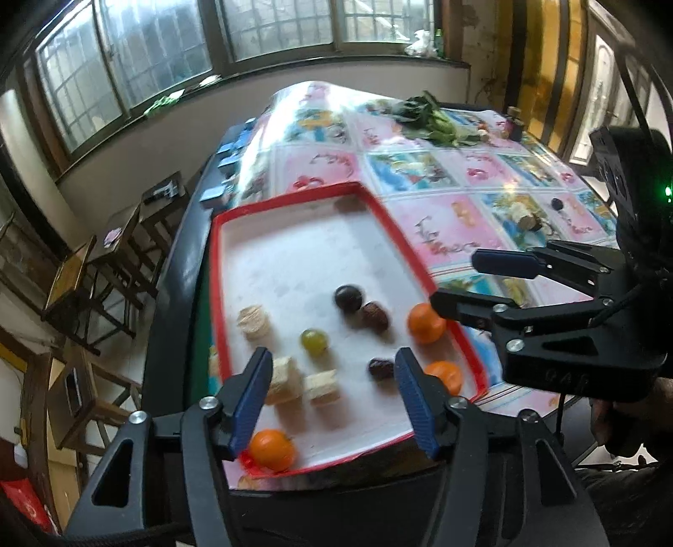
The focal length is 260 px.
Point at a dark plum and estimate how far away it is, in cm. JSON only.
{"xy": [348, 299], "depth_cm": 23.6}
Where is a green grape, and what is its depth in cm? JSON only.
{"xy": [314, 341], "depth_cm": 21.4}
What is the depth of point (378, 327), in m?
0.230
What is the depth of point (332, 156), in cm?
40.5
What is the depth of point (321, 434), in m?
0.187
